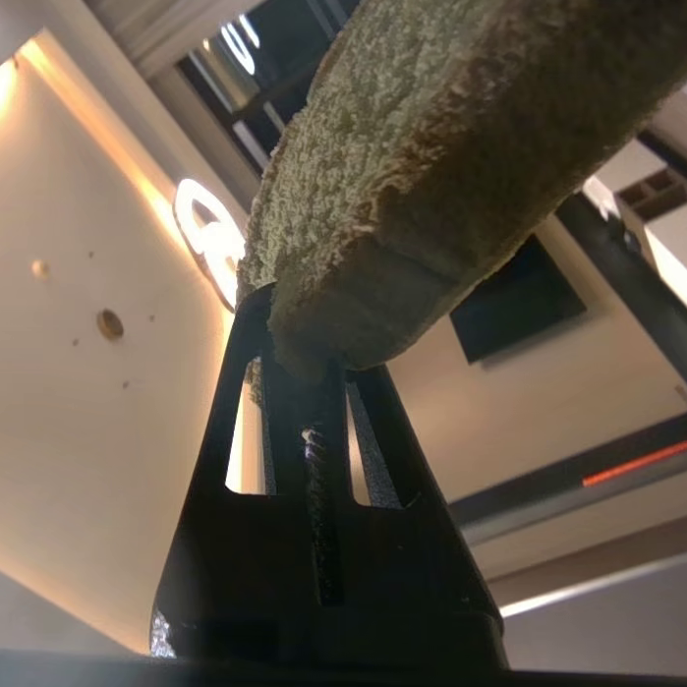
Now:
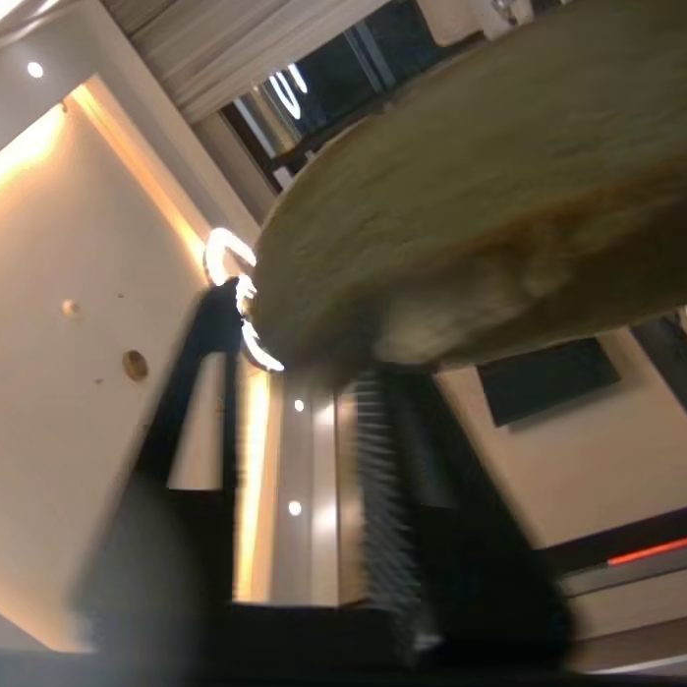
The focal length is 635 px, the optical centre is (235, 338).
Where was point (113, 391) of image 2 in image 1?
[91, 352]
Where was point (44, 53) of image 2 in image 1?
out of view
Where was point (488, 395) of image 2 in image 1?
[460, 337]
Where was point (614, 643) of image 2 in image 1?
[590, 557]
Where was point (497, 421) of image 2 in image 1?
[470, 359]
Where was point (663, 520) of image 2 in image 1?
[633, 438]
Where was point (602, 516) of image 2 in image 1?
[575, 440]
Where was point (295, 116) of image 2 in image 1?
[249, 71]
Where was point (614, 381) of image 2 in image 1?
[580, 312]
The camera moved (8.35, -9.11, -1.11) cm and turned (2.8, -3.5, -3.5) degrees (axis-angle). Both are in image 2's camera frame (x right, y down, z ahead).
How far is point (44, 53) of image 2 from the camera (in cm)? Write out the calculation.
Match in image 1: out of view, so can't triangulate
Depth ~ 384.7 cm
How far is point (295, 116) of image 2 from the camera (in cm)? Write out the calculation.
Match in image 1: (249, 71)
Lens distortion: small
Without the rotation = (249, 71) rotated by (-2.8, 3.5, 3.5) degrees = (302, 108)
Parallax in y = 108 - 116 = -8 px, too small to triangulate
Depth ~ 492.9 cm
